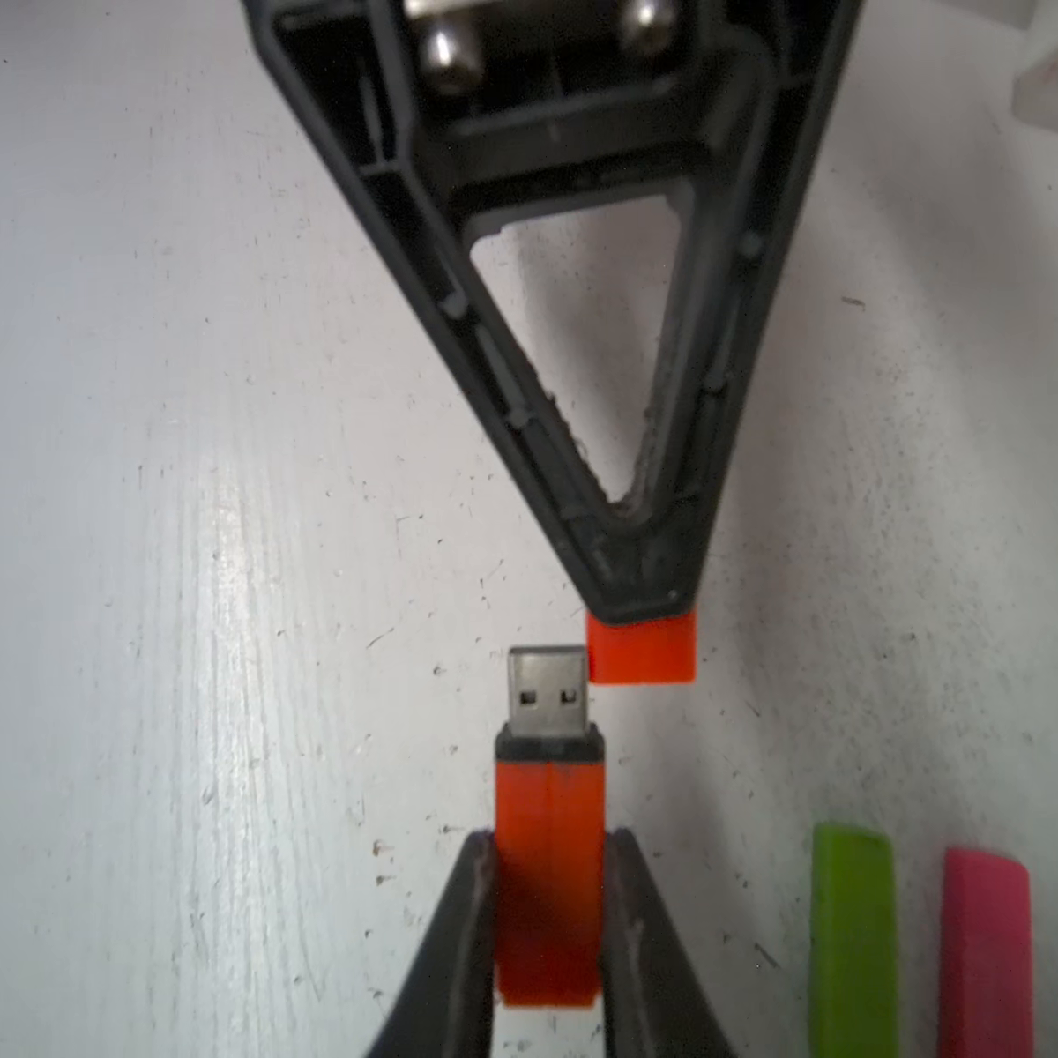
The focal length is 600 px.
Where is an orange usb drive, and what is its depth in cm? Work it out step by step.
Position in the image: (550, 751)
Opposite edges: (495, 826), (604, 826)
Span in pixels = 604 - 495 = 109 px
Physical span ≈ 1.7 cm
Depth = focal length × physical span / span in pixels = 600 × 1.7 / 109 = 9.4 cm
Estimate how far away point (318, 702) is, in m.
0.157
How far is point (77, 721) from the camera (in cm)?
15.1
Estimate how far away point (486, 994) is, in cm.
8.0
